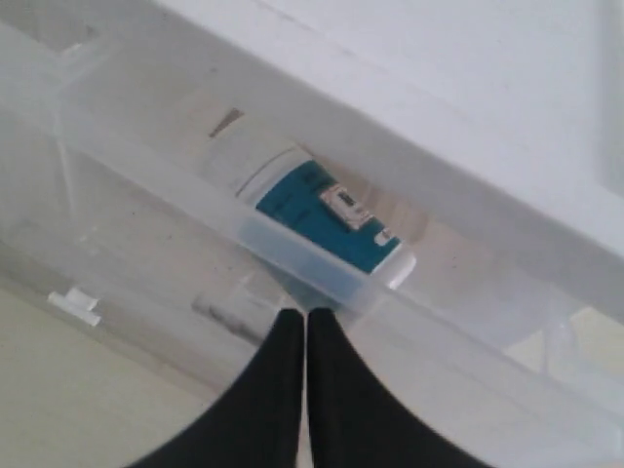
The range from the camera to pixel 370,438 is seven centimetres.
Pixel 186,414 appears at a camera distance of twenty-eight centimetres.
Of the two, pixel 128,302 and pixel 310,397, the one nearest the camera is pixel 310,397.
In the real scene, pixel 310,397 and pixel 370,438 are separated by three centimetres, point to point.
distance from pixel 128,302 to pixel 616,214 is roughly twenty-one centimetres
